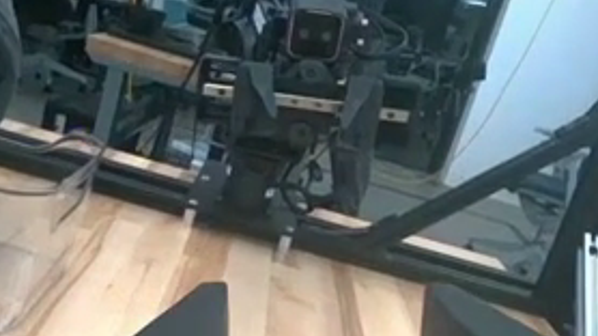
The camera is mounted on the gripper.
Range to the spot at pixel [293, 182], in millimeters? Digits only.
754
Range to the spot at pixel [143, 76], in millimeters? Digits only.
2000
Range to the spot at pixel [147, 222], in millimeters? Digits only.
710
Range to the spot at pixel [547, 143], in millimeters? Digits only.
757
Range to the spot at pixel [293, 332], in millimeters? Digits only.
568
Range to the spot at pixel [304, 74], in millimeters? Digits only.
589
